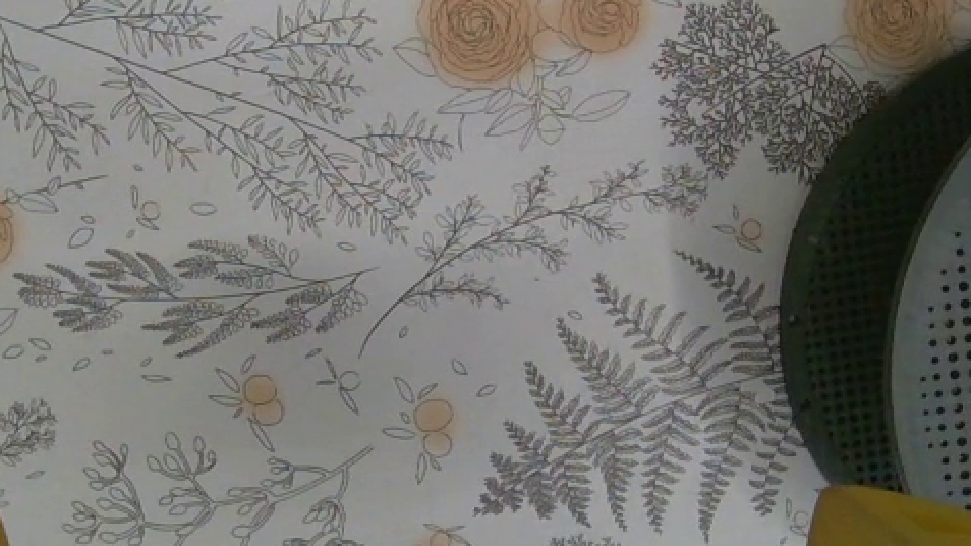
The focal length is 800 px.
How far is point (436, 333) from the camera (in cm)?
26.4
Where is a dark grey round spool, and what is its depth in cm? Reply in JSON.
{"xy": [872, 194], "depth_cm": 25.7}
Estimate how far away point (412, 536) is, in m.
0.267
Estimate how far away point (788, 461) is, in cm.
27.7
